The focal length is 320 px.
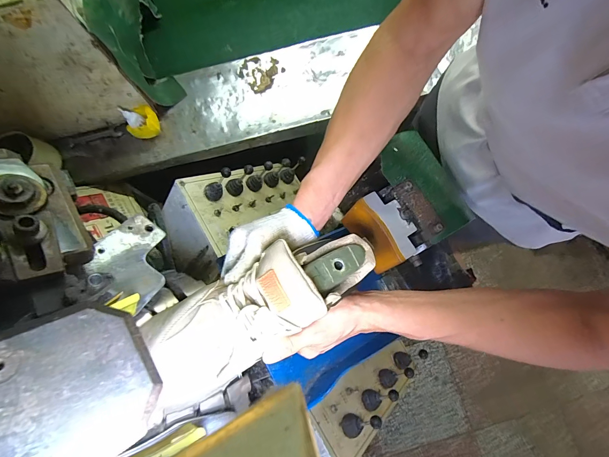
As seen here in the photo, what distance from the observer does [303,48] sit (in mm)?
842

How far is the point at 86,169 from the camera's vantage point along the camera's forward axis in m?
0.792

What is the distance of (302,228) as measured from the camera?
390mm

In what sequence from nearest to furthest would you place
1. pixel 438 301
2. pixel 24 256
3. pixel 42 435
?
1. pixel 42 435
2. pixel 24 256
3. pixel 438 301

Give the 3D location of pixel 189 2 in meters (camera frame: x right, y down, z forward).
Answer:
(-0.338, -0.665, 0.931)

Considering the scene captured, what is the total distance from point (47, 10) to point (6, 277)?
513 mm

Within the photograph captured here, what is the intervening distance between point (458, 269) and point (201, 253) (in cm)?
53.8

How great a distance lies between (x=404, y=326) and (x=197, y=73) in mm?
804

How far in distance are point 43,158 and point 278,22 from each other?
73.9cm

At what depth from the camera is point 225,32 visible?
938mm

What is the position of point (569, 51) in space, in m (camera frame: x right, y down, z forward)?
(0.186, -0.125, 0.222)

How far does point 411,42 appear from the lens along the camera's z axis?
349 mm

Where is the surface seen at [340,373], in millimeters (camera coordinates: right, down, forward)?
(58, 234, 508)

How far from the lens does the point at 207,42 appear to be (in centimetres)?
92.7

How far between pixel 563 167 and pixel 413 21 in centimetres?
20.9

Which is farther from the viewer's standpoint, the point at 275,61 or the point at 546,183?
the point at 275,61

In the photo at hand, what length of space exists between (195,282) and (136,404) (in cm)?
32.6

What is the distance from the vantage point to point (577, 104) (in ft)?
0.761

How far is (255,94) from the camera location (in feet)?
2.743

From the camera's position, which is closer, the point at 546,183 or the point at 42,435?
the point at 42,435

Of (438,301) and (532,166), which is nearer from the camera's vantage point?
(532,166)

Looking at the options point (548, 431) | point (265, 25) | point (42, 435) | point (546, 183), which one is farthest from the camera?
point (548, 431)

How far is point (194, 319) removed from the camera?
32.6cm
